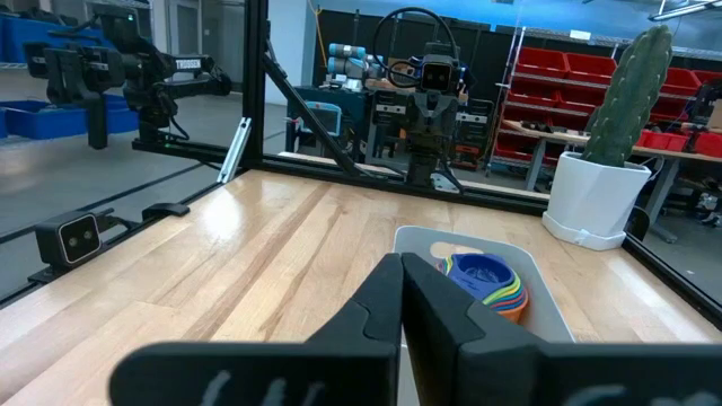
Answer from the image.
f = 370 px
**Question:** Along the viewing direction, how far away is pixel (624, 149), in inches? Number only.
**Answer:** 22.3

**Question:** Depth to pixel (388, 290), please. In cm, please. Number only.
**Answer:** 7.8

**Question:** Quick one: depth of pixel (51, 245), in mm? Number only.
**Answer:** 355

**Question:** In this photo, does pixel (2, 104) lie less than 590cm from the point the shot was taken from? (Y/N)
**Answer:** Y

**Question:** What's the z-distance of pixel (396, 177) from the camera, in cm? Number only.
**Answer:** 78.3

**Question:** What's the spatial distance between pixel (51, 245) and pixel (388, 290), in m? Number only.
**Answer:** 0.418

